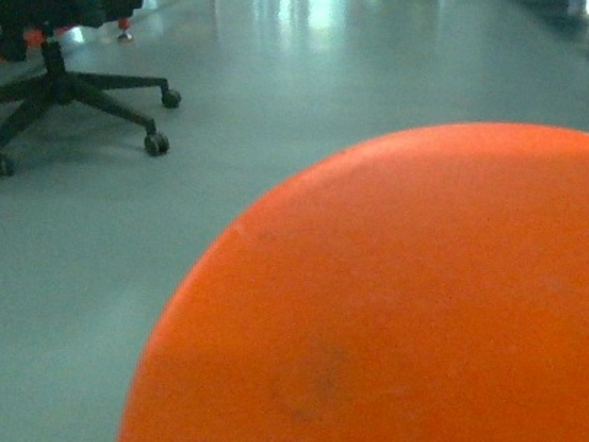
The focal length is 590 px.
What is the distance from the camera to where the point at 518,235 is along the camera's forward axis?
8.0 centimetres

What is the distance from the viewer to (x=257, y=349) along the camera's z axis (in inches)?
3.04

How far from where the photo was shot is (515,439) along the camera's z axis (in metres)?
0.064

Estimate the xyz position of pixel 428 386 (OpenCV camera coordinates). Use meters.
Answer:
(0.016, 0.020, 0.069)

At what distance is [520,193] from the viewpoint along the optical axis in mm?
85

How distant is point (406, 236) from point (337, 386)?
2.4cm

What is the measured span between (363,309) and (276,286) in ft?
0.043

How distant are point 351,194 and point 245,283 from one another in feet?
0.068

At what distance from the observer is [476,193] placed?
8.6cm

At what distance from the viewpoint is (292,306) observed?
0.260 ft

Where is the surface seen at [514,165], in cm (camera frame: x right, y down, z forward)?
(3.5, -0.9, 9.0)

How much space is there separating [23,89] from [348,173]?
1816 mm

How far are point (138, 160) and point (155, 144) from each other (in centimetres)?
6.1

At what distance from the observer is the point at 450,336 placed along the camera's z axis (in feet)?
0.237

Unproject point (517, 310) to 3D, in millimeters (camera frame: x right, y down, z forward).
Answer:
(29, 12, 73)

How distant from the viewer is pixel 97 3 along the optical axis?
143.6 centimetres

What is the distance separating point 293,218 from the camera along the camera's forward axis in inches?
3.49

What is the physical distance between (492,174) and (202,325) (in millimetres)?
49
